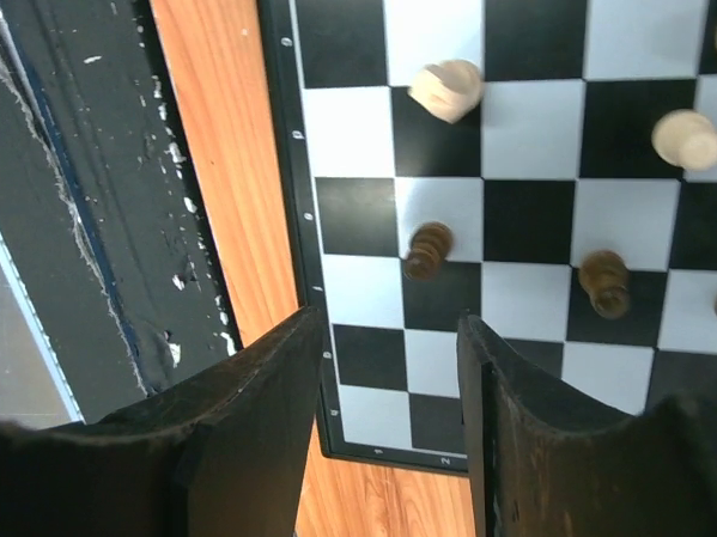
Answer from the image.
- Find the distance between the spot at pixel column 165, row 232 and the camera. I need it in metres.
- about 0.253m
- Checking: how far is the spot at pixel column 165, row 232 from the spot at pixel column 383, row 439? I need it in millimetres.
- about 142mm
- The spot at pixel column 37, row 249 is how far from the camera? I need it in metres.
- about 0.279m
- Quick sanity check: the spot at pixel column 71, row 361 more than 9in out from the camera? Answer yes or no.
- yes
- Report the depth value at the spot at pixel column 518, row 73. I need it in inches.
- about 6.2in
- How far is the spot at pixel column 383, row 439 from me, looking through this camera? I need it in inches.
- about 9.4in
